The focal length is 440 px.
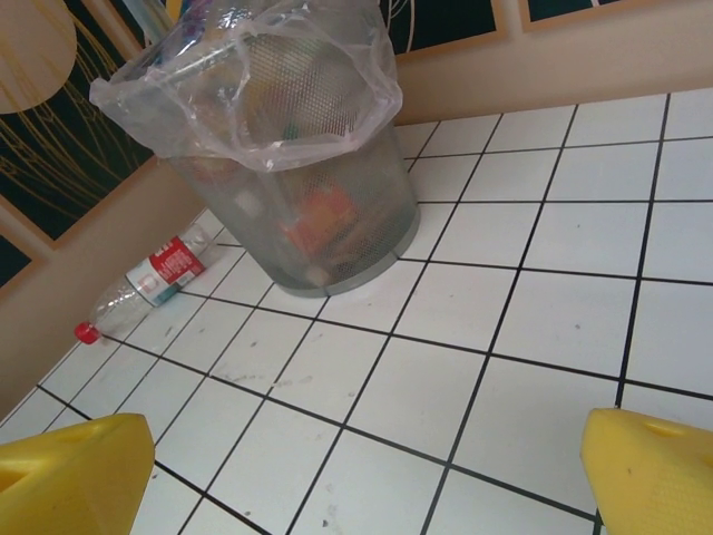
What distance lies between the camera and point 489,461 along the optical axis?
1.035ft

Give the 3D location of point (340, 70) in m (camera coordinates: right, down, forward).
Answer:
(-0.013, -0.164, 0.358)

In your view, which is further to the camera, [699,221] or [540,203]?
[540,203]

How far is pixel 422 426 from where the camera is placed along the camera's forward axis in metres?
0.355

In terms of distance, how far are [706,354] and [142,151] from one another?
2.826 feet

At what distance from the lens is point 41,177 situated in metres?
0.682

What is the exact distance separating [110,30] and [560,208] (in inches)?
30.73

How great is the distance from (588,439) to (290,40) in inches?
12.72

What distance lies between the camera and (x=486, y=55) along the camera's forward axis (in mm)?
598

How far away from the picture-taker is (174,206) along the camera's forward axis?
0.860 metres

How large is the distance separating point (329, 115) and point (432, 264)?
19.7 centimetres

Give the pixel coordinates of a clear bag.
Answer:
[256,100]

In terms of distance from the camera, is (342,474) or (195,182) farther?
(195,182)

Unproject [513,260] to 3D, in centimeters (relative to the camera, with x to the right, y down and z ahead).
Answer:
(15.6, -1.2, 43.8)

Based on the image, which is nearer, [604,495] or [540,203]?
[604,495]

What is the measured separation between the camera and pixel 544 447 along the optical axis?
0.307 meters

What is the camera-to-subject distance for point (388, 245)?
49.8 centimetres

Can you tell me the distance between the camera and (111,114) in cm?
37.2
